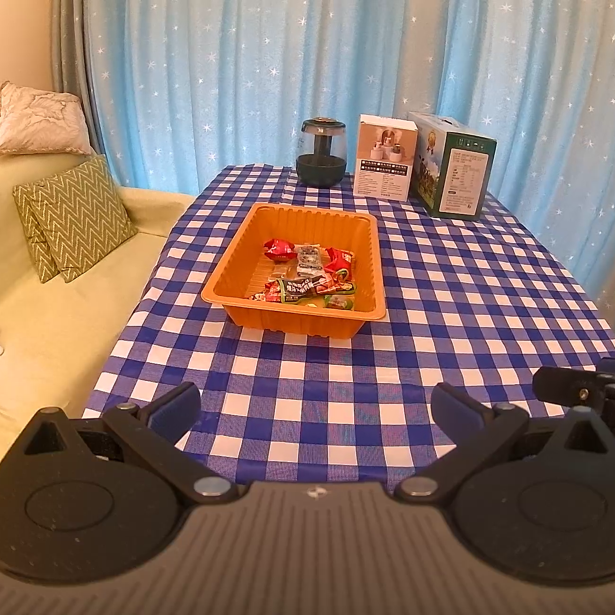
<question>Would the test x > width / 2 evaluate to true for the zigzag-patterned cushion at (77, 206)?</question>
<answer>no</answer>
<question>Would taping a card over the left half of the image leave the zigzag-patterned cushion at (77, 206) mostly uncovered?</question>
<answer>no</answer>
